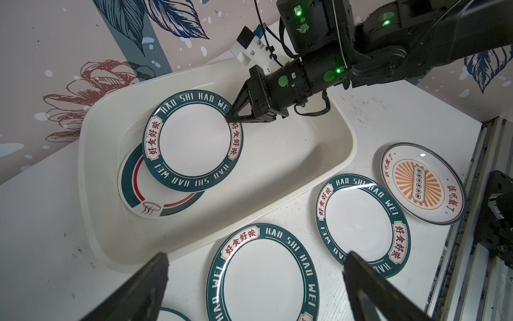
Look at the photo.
Question: Is the separation between the green-rimmed plate @ 362,224 and the tool tip below 0.2 meters?
a: Yes
b: No
Answer: b

